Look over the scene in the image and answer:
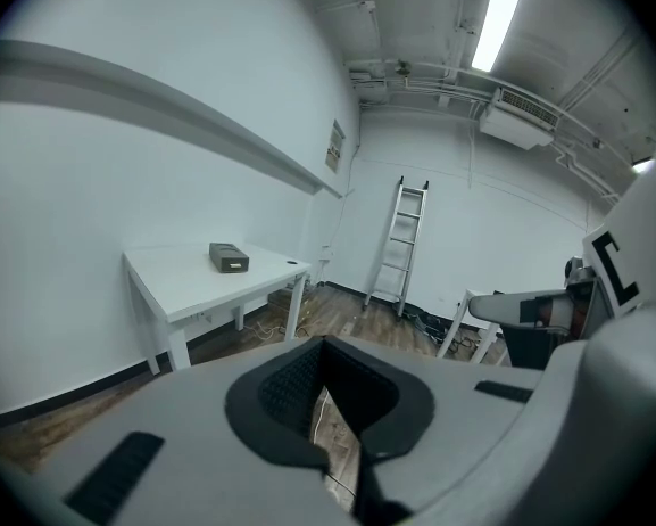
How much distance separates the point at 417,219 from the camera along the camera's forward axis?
2.17 meters

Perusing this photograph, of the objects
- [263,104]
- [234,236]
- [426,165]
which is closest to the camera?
[263,104]

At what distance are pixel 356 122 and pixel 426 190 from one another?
4.785 feet

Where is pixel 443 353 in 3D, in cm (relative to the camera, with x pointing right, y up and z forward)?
(115.1, -90.8, 143.5)

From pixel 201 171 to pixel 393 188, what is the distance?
2387 millimetres

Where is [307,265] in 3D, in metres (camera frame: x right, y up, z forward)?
(-0.121, -0.017, 1.013)

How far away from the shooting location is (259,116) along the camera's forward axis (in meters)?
0.77

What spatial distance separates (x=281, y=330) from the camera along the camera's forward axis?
4.856ft

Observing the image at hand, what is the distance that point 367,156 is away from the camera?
2.36 metres

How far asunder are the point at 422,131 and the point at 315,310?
118.39 inches

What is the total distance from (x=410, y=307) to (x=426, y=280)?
464 mm

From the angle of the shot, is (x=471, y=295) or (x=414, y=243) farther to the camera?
(x=414, y=243)

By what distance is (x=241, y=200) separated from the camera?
3.492ft

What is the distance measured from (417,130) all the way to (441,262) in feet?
6.66

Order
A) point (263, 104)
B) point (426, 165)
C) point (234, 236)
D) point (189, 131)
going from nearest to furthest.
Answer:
point (189, 131) → point (263, 104) → point (234, 236) → point (426, 165)

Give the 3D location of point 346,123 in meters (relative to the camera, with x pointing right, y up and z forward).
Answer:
(0.250, 1.801, 1.832)

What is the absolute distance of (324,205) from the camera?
2.12 m

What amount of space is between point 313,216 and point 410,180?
155.2cm

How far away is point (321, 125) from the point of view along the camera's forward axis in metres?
1.37

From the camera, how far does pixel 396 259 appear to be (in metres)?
2.45

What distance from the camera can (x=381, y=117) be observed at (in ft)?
7.09

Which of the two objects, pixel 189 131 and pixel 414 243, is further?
pixel 414 243

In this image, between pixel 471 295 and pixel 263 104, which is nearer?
pixel 263 104
